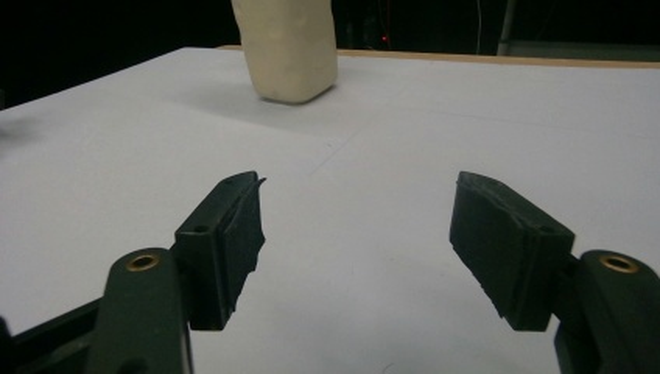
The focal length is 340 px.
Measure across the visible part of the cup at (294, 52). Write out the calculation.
Real size ≈ 9.7 cm
Endpoints: (245, 52), (337, 52)
Size in the image = 337 − 245 = 92 px
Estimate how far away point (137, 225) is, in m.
0.226
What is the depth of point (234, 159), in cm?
28.2
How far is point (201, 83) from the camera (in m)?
0.470
